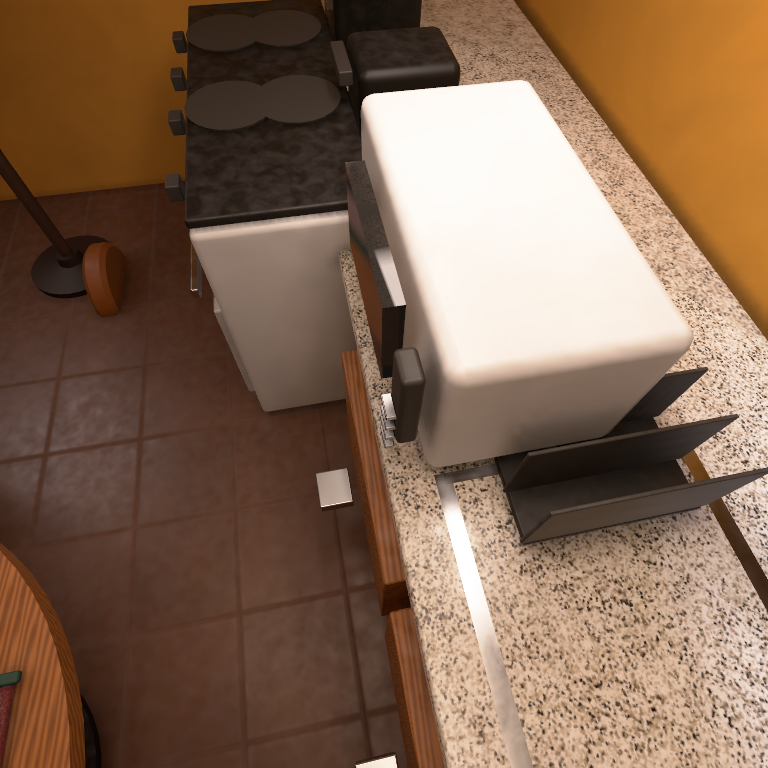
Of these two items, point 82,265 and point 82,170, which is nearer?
point 82,265

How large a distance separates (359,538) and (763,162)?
1598 mm

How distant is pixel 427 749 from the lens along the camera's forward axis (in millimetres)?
862

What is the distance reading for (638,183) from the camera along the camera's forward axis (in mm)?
1501

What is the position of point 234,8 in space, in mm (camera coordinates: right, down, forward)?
(-545, -1369, 1764)

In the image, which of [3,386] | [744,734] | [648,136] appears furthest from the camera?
[3,386]

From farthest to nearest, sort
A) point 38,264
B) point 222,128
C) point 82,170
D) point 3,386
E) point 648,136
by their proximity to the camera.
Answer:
point 82,170, point 38,264, point 3,386, point 648,136, point 222,128

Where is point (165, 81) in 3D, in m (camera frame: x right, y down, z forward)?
(-1.052, -1.456, 2.328)

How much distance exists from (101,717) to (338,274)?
1517 millimetres

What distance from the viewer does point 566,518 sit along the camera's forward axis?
0.791 metres

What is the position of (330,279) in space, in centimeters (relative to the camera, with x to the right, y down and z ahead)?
(-15.7, -30.6, 141.9)

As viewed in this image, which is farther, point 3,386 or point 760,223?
point 3,386

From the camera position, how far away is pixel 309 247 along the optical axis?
1301mm

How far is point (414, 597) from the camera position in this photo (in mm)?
881

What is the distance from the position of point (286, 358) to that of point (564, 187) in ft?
3.590

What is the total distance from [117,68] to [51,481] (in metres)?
1.878

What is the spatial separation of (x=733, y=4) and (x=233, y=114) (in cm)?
131.4

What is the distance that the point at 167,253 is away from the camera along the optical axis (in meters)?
2.476

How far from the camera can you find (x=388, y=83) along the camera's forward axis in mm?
1350

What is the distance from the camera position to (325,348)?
1.703m

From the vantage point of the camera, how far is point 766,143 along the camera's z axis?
1153 mm

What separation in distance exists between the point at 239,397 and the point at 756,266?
70.73 inches

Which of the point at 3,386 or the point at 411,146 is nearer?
the point at 411,146
